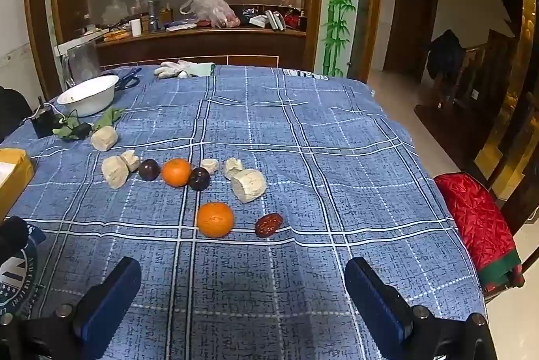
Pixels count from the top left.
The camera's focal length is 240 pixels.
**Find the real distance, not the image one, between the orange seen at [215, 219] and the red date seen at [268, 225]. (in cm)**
about 5.0 cm

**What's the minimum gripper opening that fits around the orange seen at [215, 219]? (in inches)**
about 1.4 in

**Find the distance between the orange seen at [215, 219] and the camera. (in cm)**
about 21.8 cm

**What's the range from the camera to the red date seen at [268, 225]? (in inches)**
about 9.0 in

